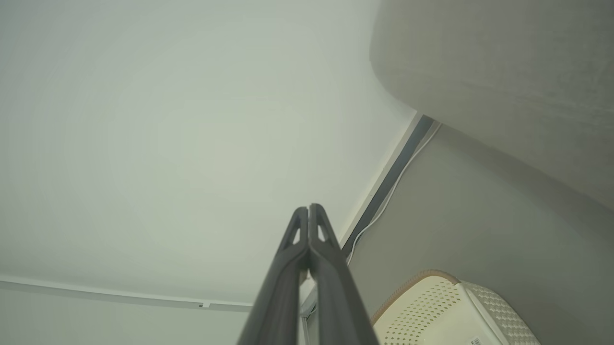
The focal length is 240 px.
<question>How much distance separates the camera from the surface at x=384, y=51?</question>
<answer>36.4 centimeters</answer>
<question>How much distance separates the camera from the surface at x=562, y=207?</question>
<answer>37.8 centimeters</answer>
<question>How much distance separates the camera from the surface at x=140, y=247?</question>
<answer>77.0 centimeters</answer>
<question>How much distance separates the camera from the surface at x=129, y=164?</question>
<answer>61.7 centimeters</answer>
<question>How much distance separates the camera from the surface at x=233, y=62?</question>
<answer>53.6 centimeters</answer>
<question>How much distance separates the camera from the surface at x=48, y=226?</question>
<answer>66.8 centimeters</answer>
